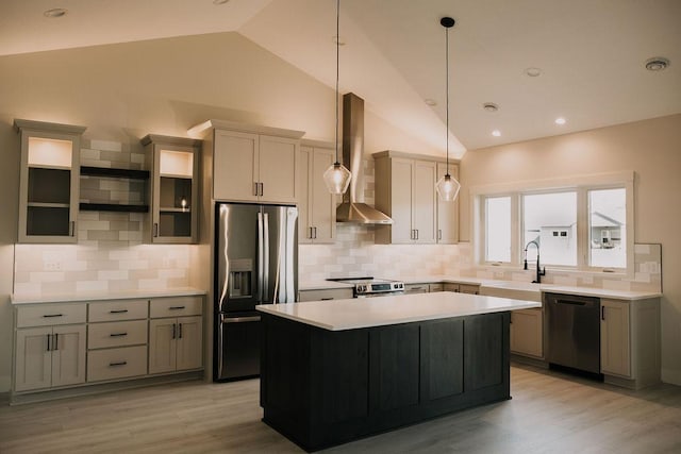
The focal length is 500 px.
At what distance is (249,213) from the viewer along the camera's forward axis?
528cm

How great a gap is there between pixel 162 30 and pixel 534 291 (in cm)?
490

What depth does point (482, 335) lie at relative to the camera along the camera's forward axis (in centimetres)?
437

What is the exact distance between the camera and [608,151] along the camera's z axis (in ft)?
18.5

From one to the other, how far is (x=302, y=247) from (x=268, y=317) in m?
2.50

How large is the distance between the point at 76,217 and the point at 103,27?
5.73 feet

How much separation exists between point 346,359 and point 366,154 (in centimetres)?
400

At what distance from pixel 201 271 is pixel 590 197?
450 cm

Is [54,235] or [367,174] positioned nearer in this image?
[54,235]

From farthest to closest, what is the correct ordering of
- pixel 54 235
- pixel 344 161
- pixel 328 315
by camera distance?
pixel 344 161 → pixel 54 235 → pixel 328 315

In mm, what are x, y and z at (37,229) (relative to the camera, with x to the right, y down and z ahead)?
(-2744, 19, 4570)

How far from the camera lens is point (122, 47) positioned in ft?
17.1

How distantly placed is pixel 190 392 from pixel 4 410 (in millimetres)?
1486

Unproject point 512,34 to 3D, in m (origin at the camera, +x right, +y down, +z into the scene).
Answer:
(1.56, -1.75, 4.58)

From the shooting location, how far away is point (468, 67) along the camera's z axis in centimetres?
532

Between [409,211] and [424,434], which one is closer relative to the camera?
[424,434]

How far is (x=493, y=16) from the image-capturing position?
4438 mm

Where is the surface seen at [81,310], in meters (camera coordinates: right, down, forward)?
(-2.34, 0.76, 4.56)

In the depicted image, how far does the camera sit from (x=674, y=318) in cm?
505

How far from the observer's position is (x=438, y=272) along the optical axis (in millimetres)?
7629

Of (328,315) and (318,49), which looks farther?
(318,49)

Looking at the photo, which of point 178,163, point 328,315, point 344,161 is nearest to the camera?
point 328,315

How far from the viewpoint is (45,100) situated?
15.9 ft
